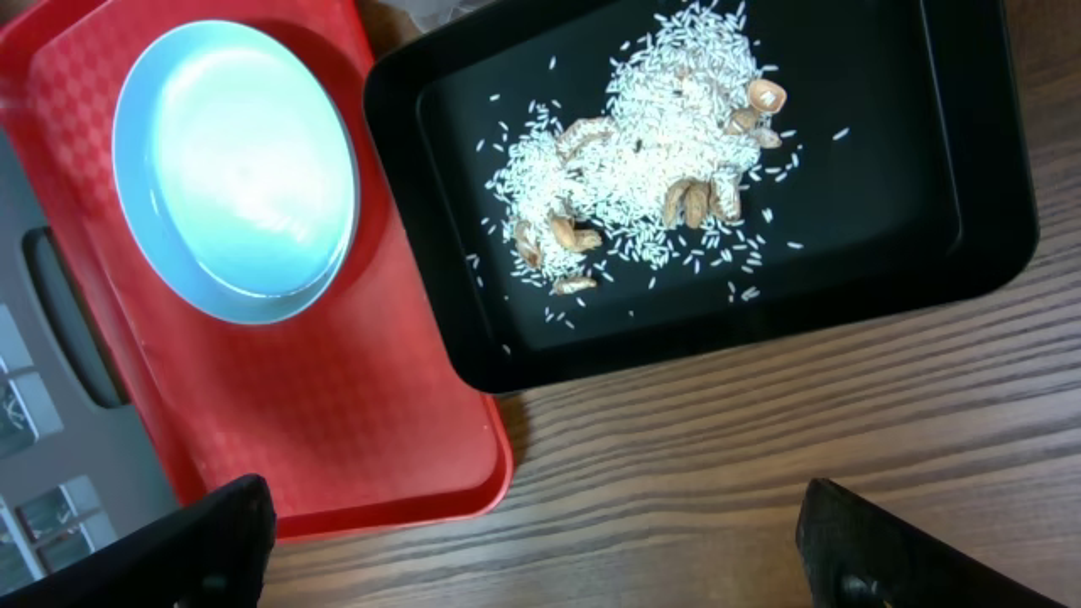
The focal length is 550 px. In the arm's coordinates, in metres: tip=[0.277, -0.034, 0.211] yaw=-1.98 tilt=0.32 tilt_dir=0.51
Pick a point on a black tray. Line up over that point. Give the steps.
Black tray: pixel (902, 201)
Spot straight below the gripper: (640, 276)
Offset right in the picture ~ 0.121 m
Offset up in the picture ~ 0.043 m
Picture right, in the arm's axes = (cos(yaw), sin(yaw)) = (cos(-1.98), sin(-1.98)) = (-0.398, -0.917)
Picture up, in the arm's axes = (-sin(yaw), cos(yaw)) = (0.917, -0.398)
Move = offset right * picture right + offset up * picture up = 0.121 * (-0.398, -0.917) + 0.043 * (0.917, -0.398) = (-0.009, -0.128) m
New position = tip + move = (0.277, -0.034) + (-0.009, -0.128) = (0.268, -0.162) m
Distance to move = sqrt((-0.009)**2 + (-0.128)**2) = 0.128 m
Lined up already (within 0.02 m)? 0.128 >= 0.02, so no
